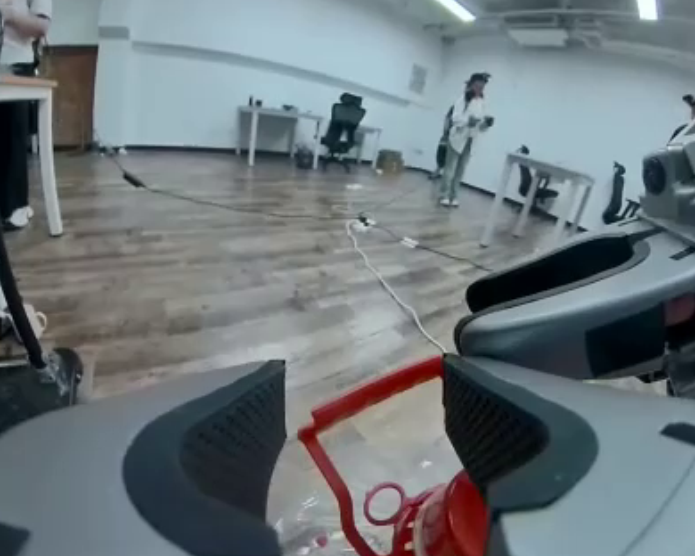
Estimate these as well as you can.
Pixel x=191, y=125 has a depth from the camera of 326.6 centimeters.
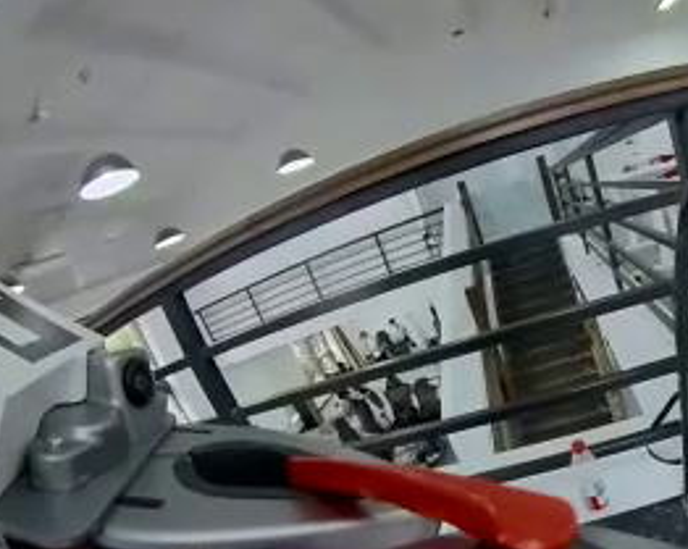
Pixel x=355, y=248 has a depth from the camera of 775.8 centimeters.
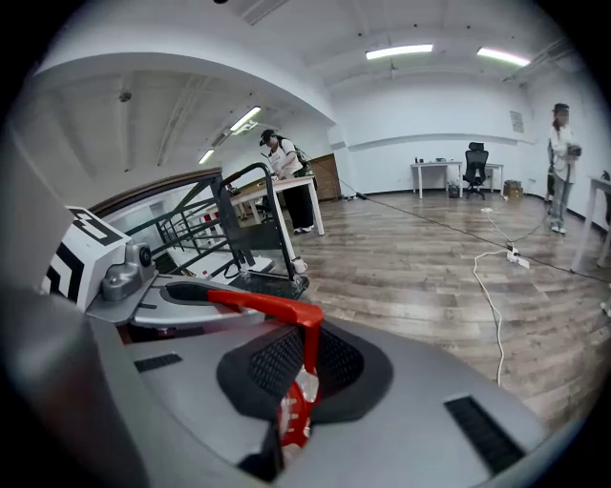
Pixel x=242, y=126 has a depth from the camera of 321.8 centimeters.
